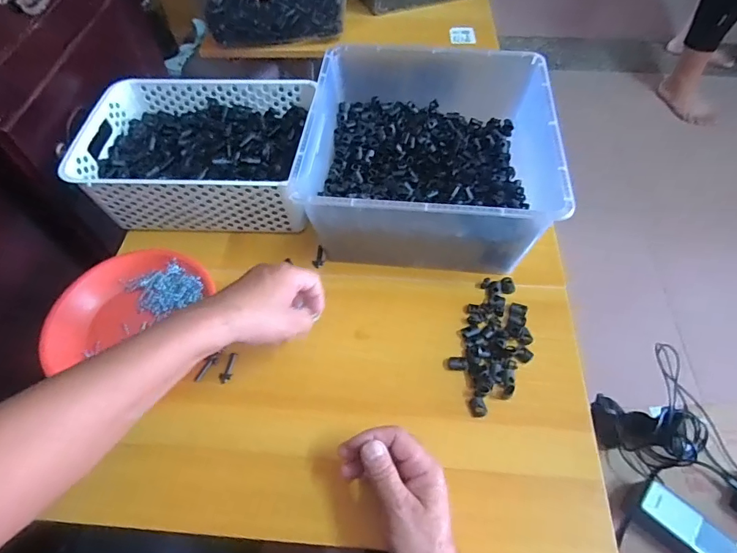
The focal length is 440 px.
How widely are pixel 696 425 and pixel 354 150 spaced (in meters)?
0.668

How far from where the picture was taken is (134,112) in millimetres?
652

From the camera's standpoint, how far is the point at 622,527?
63.7 centimetres

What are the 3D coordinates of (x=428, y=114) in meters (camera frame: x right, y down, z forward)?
(0.092, -0.248, 0.668)

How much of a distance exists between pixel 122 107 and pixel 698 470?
1.024 m

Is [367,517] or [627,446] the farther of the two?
[627,446]

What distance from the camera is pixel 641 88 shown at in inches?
71.26

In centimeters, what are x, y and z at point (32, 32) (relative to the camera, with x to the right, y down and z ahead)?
(-39.3, -28.5, 50.8)

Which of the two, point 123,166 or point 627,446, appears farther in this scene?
point 627,446

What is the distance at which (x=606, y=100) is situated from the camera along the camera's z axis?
1.876 metres

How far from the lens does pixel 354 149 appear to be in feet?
2.111

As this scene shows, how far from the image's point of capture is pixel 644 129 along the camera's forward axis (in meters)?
1.916

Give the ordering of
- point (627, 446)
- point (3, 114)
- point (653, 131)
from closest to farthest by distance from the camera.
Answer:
point (3, 114) < point (627, 446) < point (653, 131)

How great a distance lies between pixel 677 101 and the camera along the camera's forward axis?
1.539 meters

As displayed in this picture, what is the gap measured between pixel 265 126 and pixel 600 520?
0.624 meters

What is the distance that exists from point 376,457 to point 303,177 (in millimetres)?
308

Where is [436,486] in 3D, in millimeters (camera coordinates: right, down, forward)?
(58, 178, 374)

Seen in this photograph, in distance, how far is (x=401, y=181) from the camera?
641 millimetres

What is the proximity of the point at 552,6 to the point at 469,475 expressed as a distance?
8.268 ft

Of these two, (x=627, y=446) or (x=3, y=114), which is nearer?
(x=3, y=114)

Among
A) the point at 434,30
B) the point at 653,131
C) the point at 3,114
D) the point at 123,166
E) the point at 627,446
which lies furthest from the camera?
the point at 653,131

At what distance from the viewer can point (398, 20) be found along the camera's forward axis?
95.7 centimetres

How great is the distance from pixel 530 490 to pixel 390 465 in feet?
0.508
